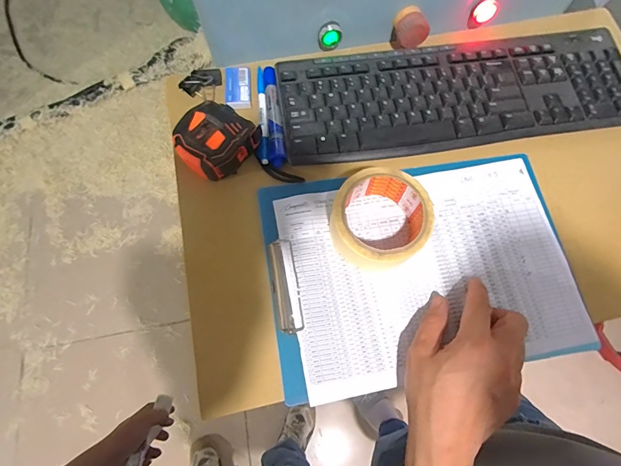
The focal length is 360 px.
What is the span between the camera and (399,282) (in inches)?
14.72

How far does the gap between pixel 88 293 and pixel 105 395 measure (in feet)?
1.338

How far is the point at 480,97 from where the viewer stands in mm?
427

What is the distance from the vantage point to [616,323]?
1.390 m

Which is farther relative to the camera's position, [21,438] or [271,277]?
[21,438]

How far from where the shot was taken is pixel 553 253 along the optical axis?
1.266 ft

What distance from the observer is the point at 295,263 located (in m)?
0.375

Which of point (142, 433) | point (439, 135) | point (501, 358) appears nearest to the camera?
point (501, 358)

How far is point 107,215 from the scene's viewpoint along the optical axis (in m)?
1.625

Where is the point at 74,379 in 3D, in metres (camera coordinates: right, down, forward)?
(-0.892, 0.554, 1.361)

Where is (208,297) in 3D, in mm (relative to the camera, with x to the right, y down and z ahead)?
(-106, 67, 374)

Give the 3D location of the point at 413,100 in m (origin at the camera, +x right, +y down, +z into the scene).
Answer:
(0.122, -0.157, 0.425)

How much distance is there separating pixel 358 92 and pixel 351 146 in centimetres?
7.4

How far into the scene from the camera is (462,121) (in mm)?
416

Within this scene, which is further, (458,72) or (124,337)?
(124,337)

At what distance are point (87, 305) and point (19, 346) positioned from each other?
28.2 cm

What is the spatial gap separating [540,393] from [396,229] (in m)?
1.407

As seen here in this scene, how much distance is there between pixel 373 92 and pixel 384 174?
5.03 inches

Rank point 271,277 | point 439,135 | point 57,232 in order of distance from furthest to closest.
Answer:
point 57,232, point 439,135, point 271,277

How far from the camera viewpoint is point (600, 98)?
0.432 meters

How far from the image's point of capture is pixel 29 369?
54.40 inches

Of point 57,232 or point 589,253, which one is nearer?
point 589,253

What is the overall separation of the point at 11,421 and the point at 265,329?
155.4cm
